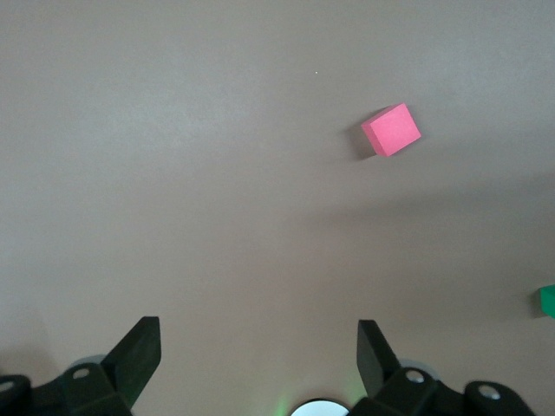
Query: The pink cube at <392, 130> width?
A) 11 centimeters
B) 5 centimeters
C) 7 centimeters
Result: C
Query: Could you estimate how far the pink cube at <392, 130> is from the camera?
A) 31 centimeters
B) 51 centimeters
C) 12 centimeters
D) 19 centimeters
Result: B
